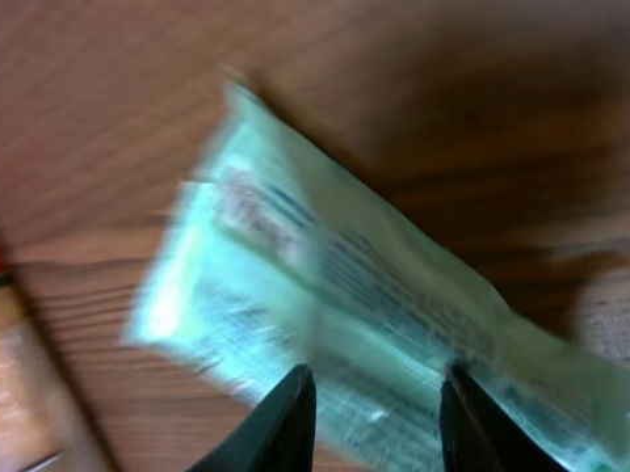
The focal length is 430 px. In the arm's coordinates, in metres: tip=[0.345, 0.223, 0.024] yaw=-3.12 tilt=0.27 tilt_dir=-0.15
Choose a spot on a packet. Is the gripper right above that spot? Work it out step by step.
Packet: pixel (299, 277)
Spot straight below the gripper: (406, 313)
Error right in the image ≈ -0.034 m
Error up in the image ≈ 0.007 m
Image right, in the arm's axes = (cos(yaw), sin(yaw)) = (cos(-3.12), sin(-3.12)) = (-1.000, -0.022)
Image up, in the arm's axes = (-sin(yaw), cos(yaw)) = (0.022, -1.000)
Move = error right · image right + error up · image up = -0.034 · (-1.000, -0.022) + 0.007 · (0.022, -1.000) = (0.034, -0.006) m
Target = tip + move = (0.345, 0.223) + (0.034, -0.006) = (0.379, 0.217) m
Length of the move = √(0.034² + (-0.006)²) = 0.035 m
Lined up (within 0.02 m)? 0.035 ≥ 0.02, so no
